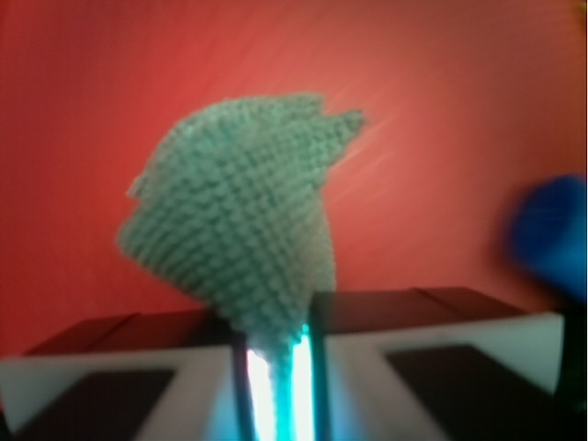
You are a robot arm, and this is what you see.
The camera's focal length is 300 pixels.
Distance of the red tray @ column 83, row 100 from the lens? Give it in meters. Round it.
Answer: I'd estimate 0.11 m.
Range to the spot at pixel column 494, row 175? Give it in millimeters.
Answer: About 109 mm from the camera.
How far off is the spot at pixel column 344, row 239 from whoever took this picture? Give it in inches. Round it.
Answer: About 4 in from the camera.
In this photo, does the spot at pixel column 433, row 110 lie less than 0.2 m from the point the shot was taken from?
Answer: Yes.
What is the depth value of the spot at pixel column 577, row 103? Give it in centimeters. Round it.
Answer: Estimated at 11 cm.
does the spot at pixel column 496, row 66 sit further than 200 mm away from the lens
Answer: No.
